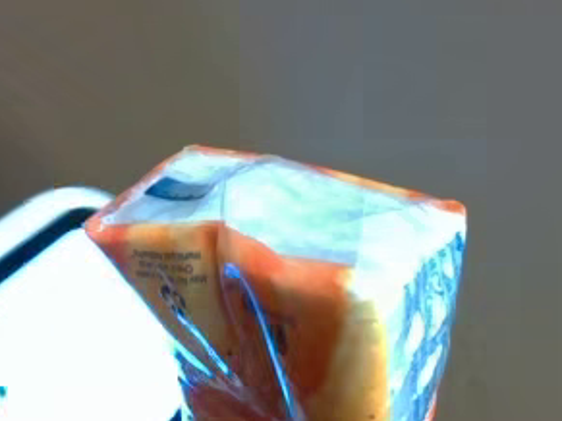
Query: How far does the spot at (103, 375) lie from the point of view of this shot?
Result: 18.3 cm
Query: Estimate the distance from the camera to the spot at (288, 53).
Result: 22.7 cm
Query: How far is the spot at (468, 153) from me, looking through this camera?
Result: 22.5 cm
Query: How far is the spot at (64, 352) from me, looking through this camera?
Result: 17.8 cm
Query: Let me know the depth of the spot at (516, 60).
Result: 20.8 cm
